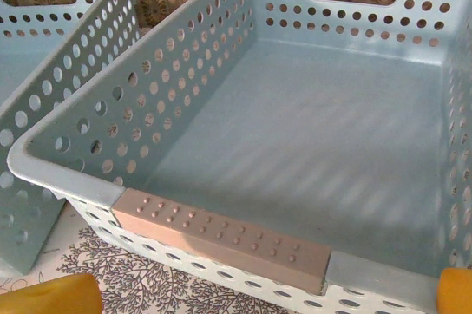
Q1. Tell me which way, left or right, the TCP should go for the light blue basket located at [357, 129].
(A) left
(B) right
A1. (B) right

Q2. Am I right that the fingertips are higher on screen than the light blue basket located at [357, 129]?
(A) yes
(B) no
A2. (B) no

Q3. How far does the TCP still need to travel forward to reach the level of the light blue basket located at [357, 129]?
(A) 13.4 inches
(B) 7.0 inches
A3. (B) 7.0 inches

